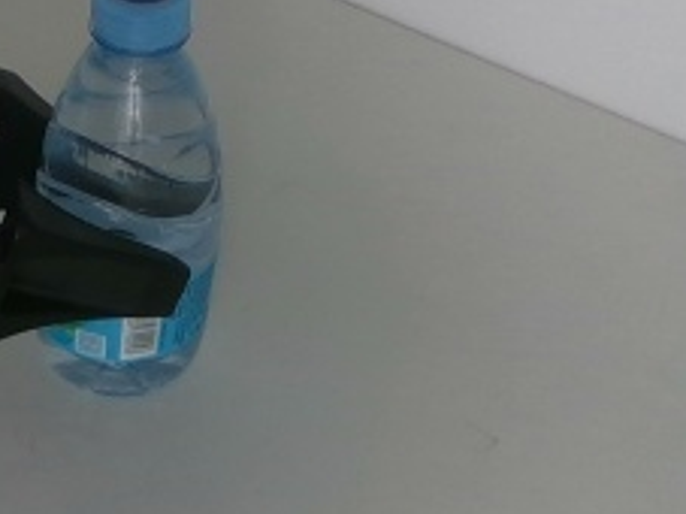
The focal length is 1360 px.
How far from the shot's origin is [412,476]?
51.4 centimetres

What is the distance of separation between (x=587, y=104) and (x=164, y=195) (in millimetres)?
308

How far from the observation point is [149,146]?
433 millimetres

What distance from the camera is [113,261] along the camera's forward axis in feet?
1.401

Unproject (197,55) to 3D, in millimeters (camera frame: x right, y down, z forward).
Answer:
(-73, -102, 696)

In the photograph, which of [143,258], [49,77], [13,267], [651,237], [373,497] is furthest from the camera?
[49,77]

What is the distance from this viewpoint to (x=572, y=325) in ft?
1.902

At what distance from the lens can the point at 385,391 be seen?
542 mm

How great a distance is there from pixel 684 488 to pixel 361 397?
12.0cm

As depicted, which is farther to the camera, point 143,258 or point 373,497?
point 373,497

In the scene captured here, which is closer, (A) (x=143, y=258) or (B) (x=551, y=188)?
(A) (x=143, y=258)

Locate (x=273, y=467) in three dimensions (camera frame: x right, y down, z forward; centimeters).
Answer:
(-2.5, 7.8, 50.8)

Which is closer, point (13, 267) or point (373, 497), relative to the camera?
point (13, 267)

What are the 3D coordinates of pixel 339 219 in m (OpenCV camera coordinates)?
(-0.002, -0.017, 0.614)

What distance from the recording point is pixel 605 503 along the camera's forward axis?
1.685ft

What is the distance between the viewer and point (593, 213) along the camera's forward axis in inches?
24.97

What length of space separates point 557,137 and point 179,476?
27.1cm

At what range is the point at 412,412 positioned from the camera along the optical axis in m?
0.536

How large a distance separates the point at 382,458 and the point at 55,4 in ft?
1.089

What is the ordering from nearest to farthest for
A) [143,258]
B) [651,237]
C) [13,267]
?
[13,267] < [143,258] < [651,237]

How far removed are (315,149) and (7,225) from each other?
0.847 ft

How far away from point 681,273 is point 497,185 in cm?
8.8

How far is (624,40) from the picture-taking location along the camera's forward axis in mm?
659
